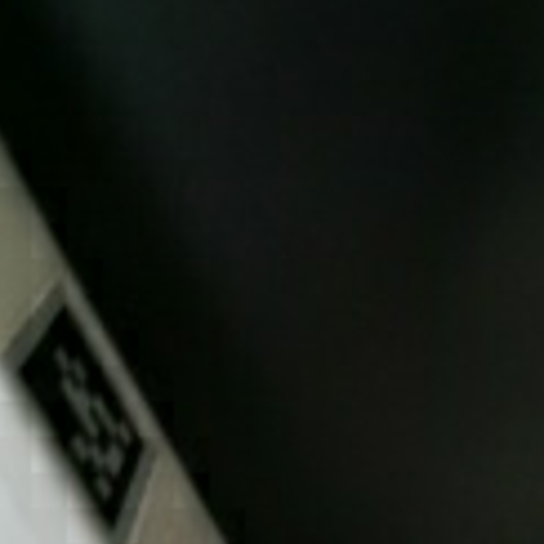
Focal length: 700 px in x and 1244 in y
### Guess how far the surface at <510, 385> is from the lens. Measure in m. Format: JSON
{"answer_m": 0.132}

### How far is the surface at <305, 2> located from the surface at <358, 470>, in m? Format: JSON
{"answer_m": 0.051}

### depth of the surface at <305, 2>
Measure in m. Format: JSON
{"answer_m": 0.124}

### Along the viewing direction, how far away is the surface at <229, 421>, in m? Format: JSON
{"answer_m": 0.136}

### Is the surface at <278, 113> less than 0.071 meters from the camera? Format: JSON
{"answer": false}

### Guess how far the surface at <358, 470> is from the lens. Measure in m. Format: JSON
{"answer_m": 0.136}

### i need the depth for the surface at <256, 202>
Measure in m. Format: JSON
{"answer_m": 0.130}

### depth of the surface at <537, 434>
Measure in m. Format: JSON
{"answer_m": 0.133}

